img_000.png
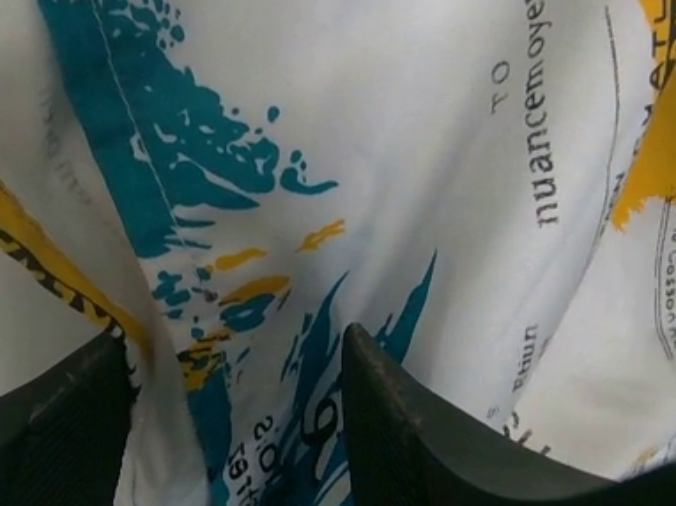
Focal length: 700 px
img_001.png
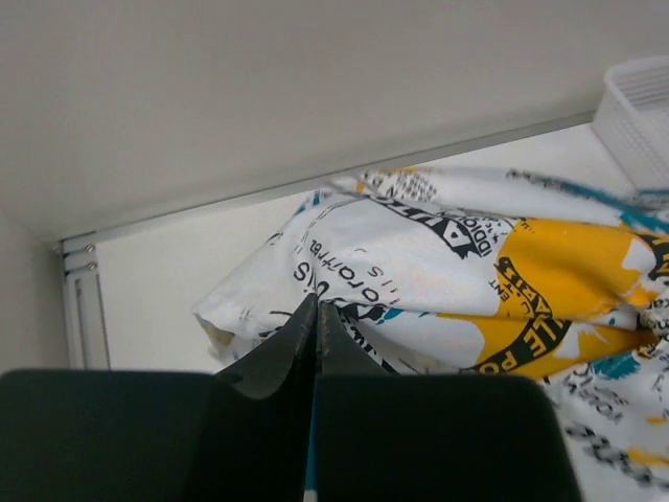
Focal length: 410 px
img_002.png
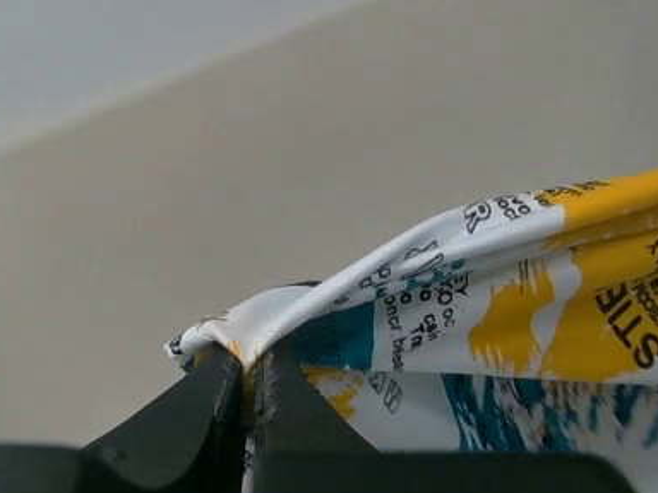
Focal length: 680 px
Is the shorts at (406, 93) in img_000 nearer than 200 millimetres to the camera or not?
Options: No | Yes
Yes
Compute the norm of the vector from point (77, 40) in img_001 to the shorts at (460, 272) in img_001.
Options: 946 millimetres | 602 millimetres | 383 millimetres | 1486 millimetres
383 millimetres
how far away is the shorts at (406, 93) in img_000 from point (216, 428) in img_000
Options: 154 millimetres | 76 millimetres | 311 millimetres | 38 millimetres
76 millimetres
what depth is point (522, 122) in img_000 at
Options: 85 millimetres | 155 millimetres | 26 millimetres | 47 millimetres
155 millimetres
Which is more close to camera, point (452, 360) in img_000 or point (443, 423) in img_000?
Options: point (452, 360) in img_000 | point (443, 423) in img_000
point (443, 423) in img_000
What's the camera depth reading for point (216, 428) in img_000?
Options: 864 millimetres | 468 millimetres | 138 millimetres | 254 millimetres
138 millimetres
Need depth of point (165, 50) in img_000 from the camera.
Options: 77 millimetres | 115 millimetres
115 millimetres
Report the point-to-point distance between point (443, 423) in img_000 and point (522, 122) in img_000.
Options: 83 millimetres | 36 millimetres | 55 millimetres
83 millimetres
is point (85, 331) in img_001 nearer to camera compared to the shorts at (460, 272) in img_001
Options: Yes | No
No
